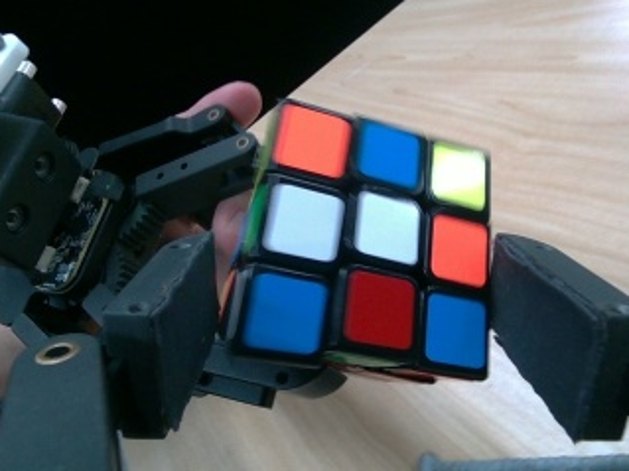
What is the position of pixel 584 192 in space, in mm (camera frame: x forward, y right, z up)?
(231, 147, 24)

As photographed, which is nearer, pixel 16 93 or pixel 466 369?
pixel 466 369

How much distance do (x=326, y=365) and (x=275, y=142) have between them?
0.187 feet

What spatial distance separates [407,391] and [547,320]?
13.8cm

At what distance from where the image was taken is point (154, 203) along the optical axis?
0.159 meters

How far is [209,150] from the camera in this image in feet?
0.507

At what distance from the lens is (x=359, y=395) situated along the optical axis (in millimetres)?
212

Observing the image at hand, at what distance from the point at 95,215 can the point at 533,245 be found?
13.7 cm

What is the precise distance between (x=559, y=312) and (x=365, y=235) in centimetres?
3.8

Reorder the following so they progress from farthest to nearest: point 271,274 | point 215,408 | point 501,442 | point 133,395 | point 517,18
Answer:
point 517,18, point 215,408, point 501,442, point 271,274, point 133,395

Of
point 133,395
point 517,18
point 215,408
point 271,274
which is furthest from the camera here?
point 517,18

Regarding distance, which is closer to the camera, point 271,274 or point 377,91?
point 271,274

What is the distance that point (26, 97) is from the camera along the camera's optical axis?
13.4 cm

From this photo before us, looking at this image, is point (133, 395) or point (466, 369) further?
point (466, 369)

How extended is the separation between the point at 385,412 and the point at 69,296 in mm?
142

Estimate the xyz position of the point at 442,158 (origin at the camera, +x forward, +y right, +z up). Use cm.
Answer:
(10.5, 3.2, 1.9)

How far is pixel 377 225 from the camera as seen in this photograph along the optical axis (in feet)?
0.303

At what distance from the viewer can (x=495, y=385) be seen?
18.4cm

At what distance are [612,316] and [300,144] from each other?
6.5cm

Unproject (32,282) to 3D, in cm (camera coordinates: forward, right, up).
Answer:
(14.4, -9.5, -1.6)

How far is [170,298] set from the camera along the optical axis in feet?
0.230

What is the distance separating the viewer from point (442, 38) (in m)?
0.444

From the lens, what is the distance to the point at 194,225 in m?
0.179
